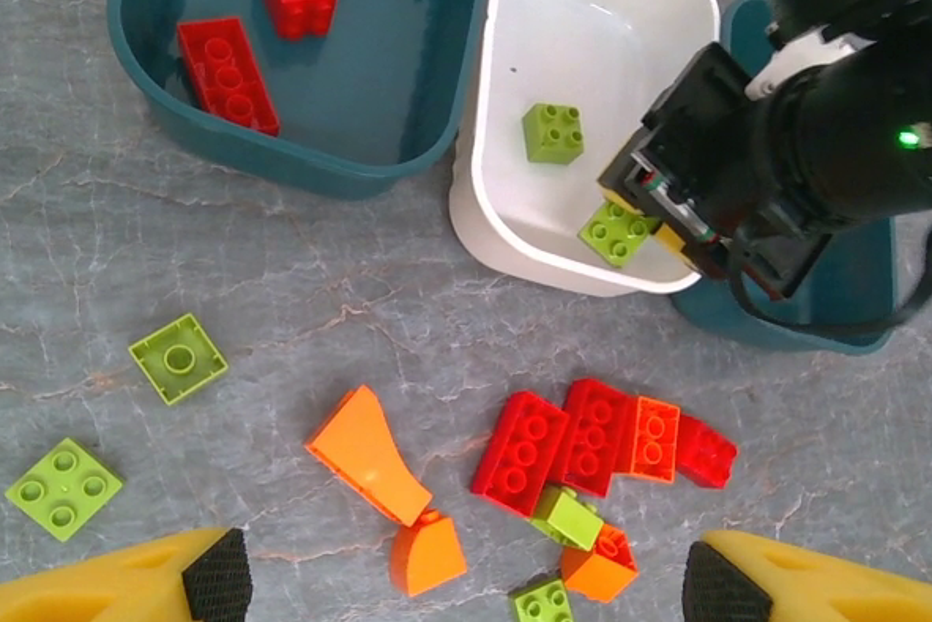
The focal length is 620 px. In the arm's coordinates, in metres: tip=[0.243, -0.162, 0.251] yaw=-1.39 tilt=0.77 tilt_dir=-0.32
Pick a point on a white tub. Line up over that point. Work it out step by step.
White tub: at (590, 29)
Where the gripper would land: (268, 493)
Error right in the picture ≈ 0.206 m
Error up in the picture ≈ 0.319 m
Picture right, in the arm's axes = (cos(yaw), sin(yaw)) = (cos(-1.39), sin(-1.39)) = (0.180, -0.984)
Picture up, in the arm's axes = (-sin(yaw), cos(yaw)) = (0.984, 0.180)
Move = error right × picture right + error up × picture up = 0.206 × (0.180, -0.984) + 0.319 × (0.984, 0.180) = (0.351, -0.145) m
Goal = tip + move = (0.243, -0.162) + (0.351, -0.145) = (0.594, -0.307) m
Length of the move = √(0.351² + (-0.145)²) = 0.380 m
Lined up to begin with (within 0.02 m)? 0.380 ≥ 0.02, so no
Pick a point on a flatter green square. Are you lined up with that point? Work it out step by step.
Flatter green square: at (68, 485)
Where the gripper would land: (268, 493)
Error right in the picture ≈ -0.085 m
Error up in the picture ≈ 0.006 m
Picture right, in the arm's axes = (cos(yaw), sin(yaw)) = (cos(-1.39), sin(-1.39)) = (0.180, -0.984)
Picture up, in the arm's axes = (-sin(yaw), cos(yaw)) = (0.984, 0.180)
Move = error right × picture right + error up × picture up = -0.085 × (0.180, -0.984) + 0.006 × (0.984, 0.180) = (-0.009, 0.085) m
Goal = tip + move = (0.243, -0.162) + (-0.009, 0.085) = (0.234, -0.077) m
Length of the move = √((-0.009)² + 0.085²) = 0.085 m
Lined up (within 0.02 m)? 0.085 ≥ 0.02, so no
